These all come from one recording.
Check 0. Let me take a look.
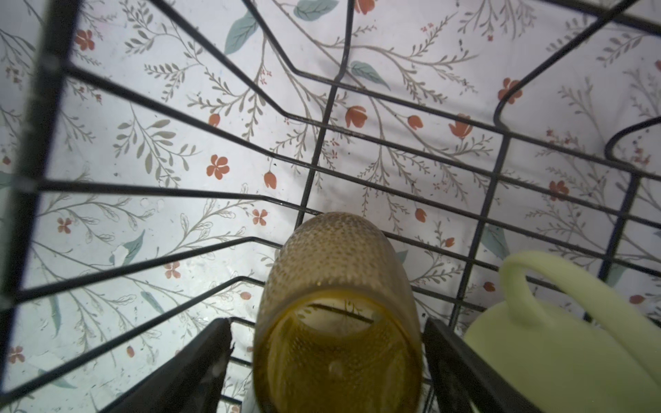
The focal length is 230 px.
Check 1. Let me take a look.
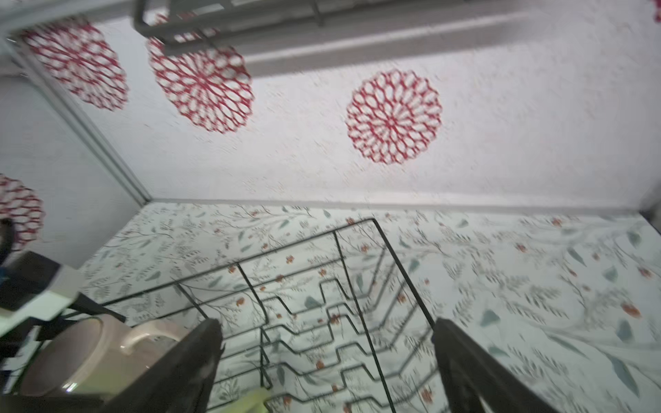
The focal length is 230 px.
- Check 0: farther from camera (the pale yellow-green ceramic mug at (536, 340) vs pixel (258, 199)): pixel (258, 199)
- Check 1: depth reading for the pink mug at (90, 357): 22.8 cm
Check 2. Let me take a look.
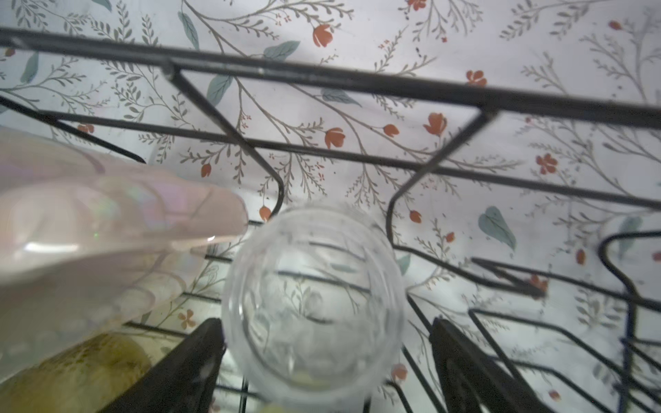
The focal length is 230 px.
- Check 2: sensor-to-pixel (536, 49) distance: 16.6 cm
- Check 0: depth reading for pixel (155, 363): 17.6 cm
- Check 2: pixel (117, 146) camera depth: 18.4 cm
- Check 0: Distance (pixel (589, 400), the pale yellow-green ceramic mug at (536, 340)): 2.9 cm
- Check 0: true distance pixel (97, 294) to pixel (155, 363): 6.5 cm
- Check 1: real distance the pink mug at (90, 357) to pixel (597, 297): 61.5 cm
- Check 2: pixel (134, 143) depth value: 18.4 cm
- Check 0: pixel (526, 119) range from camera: 16.1 cm
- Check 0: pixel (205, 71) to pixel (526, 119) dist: 23.0 cm
